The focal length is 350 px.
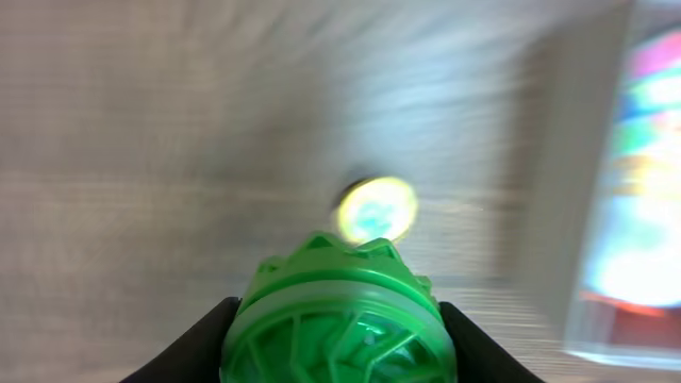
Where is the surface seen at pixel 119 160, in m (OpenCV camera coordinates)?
(-0.169, -0.025, 0.261)

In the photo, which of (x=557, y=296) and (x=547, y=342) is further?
(x=547, y=342)

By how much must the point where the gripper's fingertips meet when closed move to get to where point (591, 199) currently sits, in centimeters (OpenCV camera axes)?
(14.2, -3.0, 9.8)

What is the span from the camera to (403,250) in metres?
0.275

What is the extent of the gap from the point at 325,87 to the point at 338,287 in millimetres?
201

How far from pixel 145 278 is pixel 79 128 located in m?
0.126

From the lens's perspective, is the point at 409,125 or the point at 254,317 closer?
the point at 254,317

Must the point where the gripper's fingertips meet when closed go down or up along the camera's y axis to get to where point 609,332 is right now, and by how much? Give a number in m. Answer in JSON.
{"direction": "down", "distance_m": 0.054}

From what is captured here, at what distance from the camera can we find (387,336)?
0.239 feet

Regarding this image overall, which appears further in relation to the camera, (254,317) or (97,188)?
(97,188)

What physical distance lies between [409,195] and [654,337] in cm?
17.8

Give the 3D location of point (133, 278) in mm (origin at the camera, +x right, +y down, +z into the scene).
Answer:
(-170, 70, 280)

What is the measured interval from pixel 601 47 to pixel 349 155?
0.571 ft

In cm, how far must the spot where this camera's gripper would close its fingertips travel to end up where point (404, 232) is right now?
18.2

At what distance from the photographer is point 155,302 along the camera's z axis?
0.934 ft

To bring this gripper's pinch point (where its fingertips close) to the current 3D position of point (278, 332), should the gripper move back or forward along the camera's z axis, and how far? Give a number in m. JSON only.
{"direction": "back", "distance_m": 0.024}

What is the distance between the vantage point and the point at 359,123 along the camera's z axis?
25.5 cm

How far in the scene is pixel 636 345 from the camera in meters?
0.205

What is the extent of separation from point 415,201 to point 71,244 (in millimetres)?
276

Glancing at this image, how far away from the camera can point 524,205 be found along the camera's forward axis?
263mm

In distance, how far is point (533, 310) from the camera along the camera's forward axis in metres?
0.286

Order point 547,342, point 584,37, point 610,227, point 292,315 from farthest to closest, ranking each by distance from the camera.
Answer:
point 547,342, point 584,37, point 610,227, point 292,315

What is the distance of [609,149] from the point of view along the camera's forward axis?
0.577 ft

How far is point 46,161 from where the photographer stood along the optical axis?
0.261 m

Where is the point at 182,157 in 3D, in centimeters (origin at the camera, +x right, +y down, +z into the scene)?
(-12.1, -2.7, 26.1)

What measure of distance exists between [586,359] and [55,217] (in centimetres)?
45.5

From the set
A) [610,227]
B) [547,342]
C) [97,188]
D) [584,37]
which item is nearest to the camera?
[610,227]
